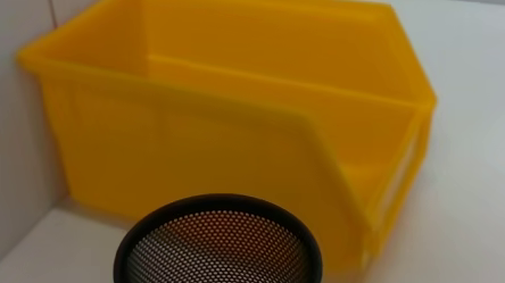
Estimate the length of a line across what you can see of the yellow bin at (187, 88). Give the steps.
Actual size ≈ 24.8 cm
Edge pixels: (38, 39), (419, 166)
Size in pixels = sqrt((419 - 38)^2 + (166 - 39)^2) = 402 px
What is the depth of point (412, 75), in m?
0.436
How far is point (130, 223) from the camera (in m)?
0.462
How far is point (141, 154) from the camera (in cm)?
41.0
